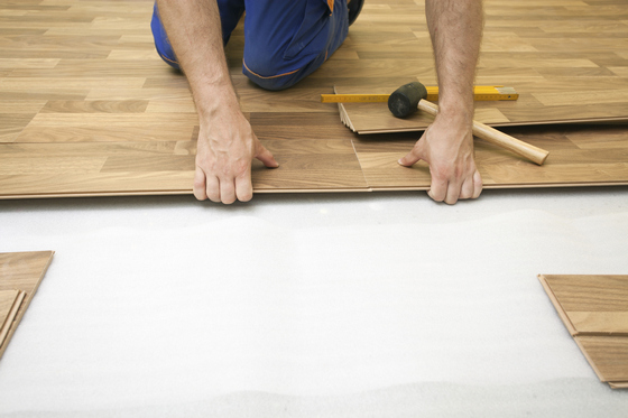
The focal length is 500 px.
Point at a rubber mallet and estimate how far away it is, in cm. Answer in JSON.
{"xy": [480, 130], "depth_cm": 79.5}
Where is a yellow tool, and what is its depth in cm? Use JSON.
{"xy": [431, 94], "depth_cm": 89.7}
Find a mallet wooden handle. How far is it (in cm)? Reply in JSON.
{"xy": [496, 137], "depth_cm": 79.0}
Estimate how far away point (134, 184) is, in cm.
73.1
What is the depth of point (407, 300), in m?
0.627
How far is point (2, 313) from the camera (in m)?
0.587
